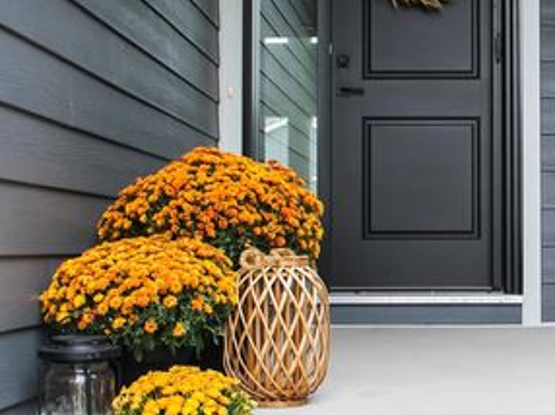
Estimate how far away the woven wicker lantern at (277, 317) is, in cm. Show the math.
Endpoints: (276, 248), (276, 407)
Actual span ≈ 38.3 cm
Span in the image = 407 - 248 = 159 px
Focal length ≈ 1040 px
Distance = focal length · actual span / span in the image = 1040 · 38.3 / 159 = 250.5 cm
